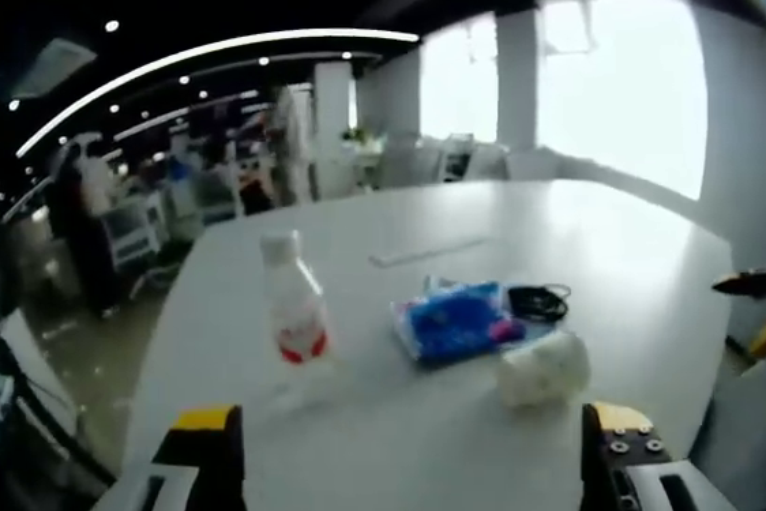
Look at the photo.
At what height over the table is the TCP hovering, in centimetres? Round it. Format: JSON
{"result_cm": 14}
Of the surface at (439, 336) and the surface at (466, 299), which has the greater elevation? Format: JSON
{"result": "surface at (466, 299)"}
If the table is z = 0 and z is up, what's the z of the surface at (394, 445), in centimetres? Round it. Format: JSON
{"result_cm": 0}
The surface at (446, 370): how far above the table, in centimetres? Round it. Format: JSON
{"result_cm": 0}
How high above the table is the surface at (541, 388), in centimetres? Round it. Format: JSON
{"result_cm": 4}
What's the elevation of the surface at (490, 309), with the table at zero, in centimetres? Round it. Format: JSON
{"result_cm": 4}
